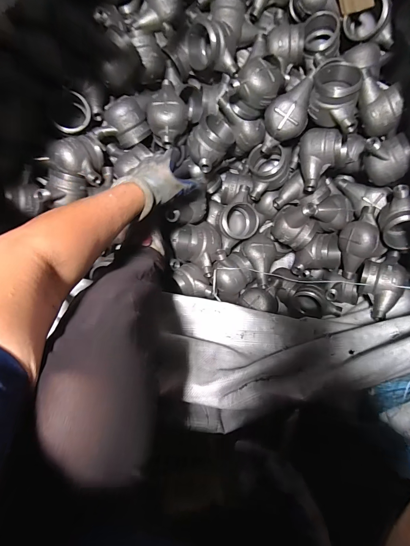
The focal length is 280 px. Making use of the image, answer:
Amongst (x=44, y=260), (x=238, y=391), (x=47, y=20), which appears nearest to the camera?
(x=44, y=260)

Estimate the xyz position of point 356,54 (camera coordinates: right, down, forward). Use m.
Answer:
(0.314, -0.454, 0.590)

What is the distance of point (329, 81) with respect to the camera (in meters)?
0.506

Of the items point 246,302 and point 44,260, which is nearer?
point 44,260

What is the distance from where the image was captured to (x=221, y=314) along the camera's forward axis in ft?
1.739

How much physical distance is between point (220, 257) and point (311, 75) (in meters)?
0.376

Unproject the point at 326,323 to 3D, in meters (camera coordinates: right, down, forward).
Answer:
(0.226, 0.095, 0.528)

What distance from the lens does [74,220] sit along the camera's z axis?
0.283 m

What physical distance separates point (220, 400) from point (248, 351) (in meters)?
0.122

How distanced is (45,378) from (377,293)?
619 millimetres

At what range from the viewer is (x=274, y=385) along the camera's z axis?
1.398ft

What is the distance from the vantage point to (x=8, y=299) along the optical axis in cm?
20.0

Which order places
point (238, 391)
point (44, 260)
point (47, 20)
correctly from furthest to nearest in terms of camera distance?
point (47, 20) > point (238, 391) > point (44, 260)

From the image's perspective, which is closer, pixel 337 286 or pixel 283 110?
pixel 283 110

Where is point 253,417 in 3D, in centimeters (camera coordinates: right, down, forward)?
(8.5, 25.3, 49.6)

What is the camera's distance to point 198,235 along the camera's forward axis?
58.0 cm

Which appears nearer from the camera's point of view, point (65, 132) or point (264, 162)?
point (65, 132)

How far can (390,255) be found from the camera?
0.637m

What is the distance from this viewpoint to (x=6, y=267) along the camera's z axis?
217mm

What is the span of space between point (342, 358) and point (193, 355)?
237 millimetres

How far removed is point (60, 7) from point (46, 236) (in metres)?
0.556

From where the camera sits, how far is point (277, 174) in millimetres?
607

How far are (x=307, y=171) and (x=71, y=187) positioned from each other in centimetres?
47.0
